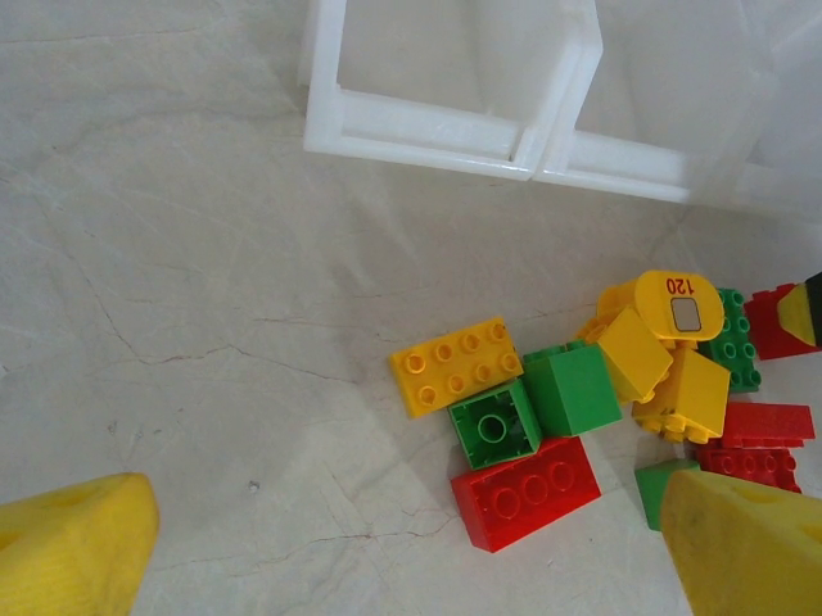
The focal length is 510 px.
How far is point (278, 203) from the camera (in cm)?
24.6
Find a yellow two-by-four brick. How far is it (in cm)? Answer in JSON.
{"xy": [456, 367], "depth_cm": 24.3}
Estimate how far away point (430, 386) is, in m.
0.233
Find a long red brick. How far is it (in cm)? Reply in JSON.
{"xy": [525, 490], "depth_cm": 22.6}
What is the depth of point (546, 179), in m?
0.271
